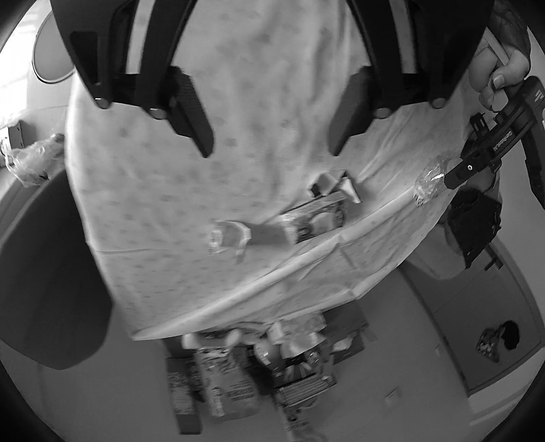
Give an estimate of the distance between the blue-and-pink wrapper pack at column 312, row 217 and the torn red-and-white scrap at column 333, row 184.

4.1cm

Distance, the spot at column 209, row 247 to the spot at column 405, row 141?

27.7cm

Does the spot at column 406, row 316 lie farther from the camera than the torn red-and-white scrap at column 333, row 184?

yes

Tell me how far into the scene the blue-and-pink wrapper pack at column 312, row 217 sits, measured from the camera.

22.0cm

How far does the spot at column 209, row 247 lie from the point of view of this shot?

23.6cm

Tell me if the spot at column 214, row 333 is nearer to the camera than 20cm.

no

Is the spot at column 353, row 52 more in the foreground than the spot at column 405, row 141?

yes

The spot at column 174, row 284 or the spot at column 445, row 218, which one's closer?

the spot at column 174, row 284

